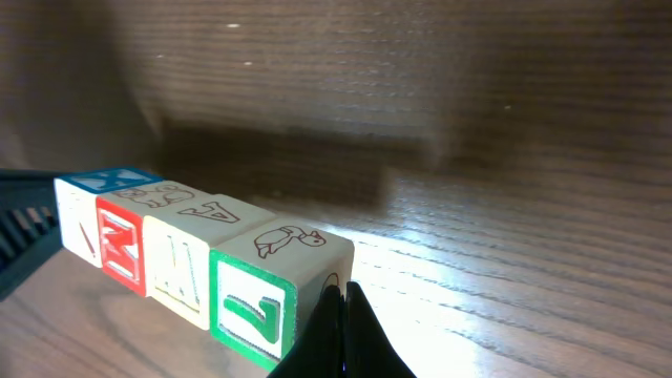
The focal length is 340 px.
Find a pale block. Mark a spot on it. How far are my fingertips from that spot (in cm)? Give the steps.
Where the fingertips would meet: pixel (332, 312), depth ≈ 9.5 cm
Pale block: pixel (278, 263), depth ≈ 8.6 cm
Forward = object depth - fingertip depth = 8.6 - 9.5 = -0.9 cm
Right of the fingertips ≈ -1.4 cm
Down from the fingertips ≈ -1.6 cm
Total distance = √(forward² + right² + down²) = √((-0.9)² + (-1.4)² + (-1.6)²) = 2.3 cm
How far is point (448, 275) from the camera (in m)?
0.14
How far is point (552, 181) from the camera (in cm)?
11.8
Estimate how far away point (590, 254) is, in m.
0.12
